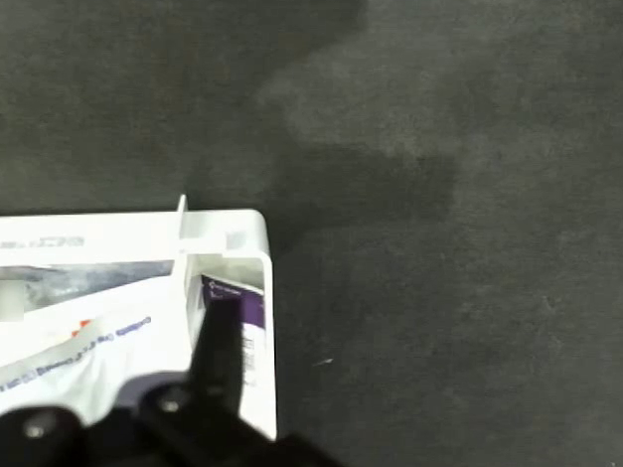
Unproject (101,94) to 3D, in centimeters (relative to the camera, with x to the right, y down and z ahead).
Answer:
(-7.9, -5.2, 27.5)

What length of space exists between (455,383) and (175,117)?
0.184 meters

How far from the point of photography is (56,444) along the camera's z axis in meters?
0.100

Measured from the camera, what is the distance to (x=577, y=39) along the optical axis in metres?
0.274

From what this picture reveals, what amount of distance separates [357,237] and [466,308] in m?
0.064

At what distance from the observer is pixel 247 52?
0.885 ft

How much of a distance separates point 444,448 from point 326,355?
8.8 cm

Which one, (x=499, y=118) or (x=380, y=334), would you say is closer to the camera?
(x=499, y=118)

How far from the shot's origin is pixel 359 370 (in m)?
0.345

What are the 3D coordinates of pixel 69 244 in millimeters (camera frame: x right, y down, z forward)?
(-91, 4, 274)

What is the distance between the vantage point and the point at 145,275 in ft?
0.918

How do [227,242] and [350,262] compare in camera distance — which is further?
[350,262]

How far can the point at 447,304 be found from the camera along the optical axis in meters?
0.330

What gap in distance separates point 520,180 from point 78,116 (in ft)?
0.583

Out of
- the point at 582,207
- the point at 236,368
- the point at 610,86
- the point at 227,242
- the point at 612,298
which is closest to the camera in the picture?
the point at 236,368

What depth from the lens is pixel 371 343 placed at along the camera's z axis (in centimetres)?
33.8

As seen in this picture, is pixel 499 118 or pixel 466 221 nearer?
pixel 499 118

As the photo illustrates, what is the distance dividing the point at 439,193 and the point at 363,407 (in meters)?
0.119

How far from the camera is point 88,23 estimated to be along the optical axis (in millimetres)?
262

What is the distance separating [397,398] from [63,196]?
0.599 feet

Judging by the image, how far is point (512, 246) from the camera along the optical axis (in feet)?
1.040

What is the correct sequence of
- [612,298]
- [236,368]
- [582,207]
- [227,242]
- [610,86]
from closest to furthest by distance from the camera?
1. [236,368]
2. [227,242]
3. [610,86]
4. [582,207]
5. [612,298]

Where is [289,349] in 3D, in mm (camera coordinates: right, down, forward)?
(-10, 54, 337)
